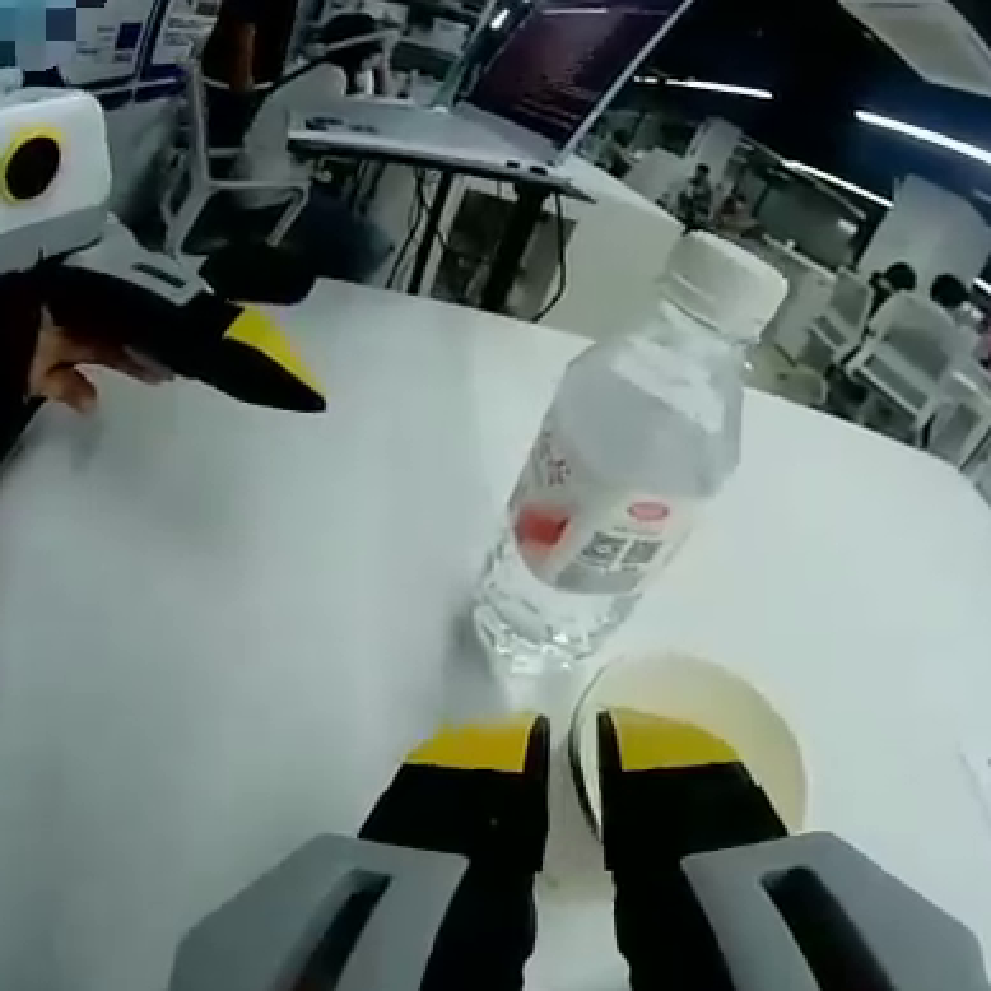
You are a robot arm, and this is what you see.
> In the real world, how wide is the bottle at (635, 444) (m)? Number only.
0.054
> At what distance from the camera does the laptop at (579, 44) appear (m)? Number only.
0.435
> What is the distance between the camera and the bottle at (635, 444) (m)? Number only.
0.146
